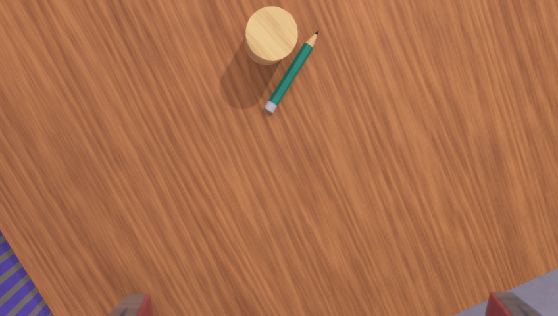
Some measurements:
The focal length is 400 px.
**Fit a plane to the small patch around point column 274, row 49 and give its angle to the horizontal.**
0°

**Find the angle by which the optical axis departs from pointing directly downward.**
12°

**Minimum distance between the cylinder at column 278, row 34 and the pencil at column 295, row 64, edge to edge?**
10mm

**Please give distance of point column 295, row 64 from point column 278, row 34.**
72mm

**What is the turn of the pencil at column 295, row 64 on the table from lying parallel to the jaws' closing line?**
58°

